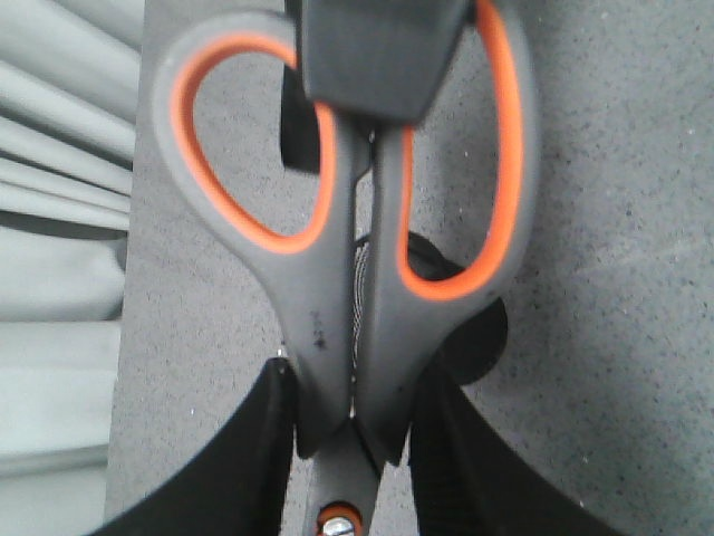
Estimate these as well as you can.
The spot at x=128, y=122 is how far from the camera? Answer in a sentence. The spot at x=128, y=122 sits 741 mm from the camera.
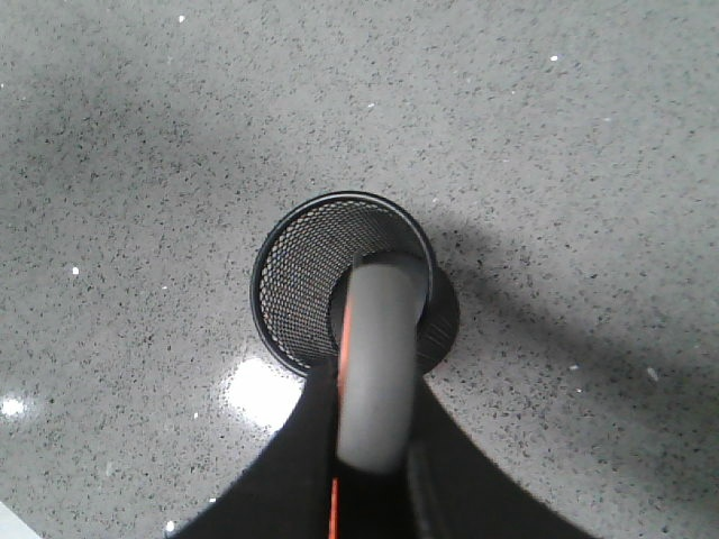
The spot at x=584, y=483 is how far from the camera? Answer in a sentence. The spot at x=584, y=483 sits 286 mm from the camera.
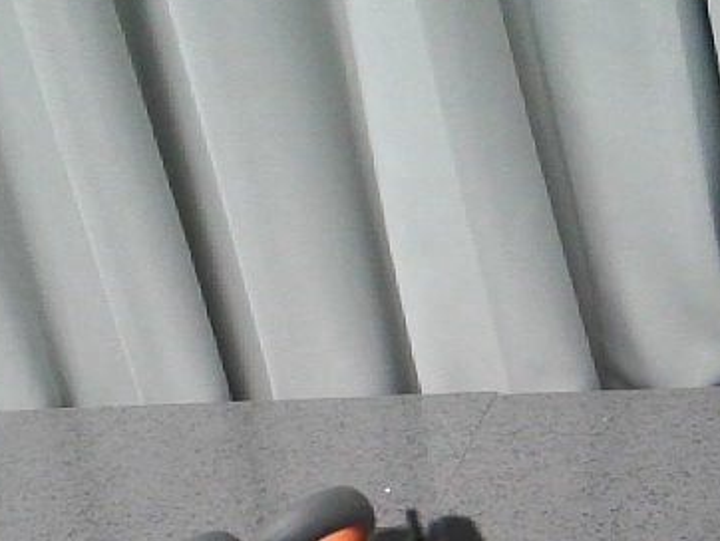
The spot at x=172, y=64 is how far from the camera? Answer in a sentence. The spot at x=172, y=64 sits 724 mm from the camera.
